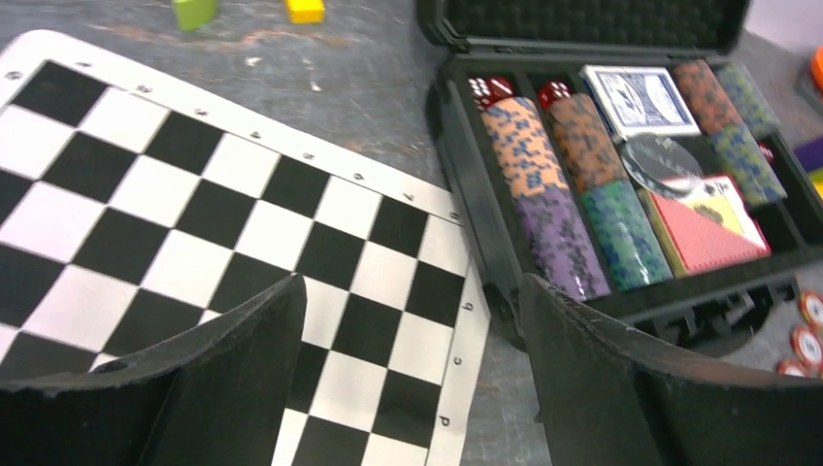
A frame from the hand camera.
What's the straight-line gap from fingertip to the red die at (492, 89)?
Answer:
8 inches.
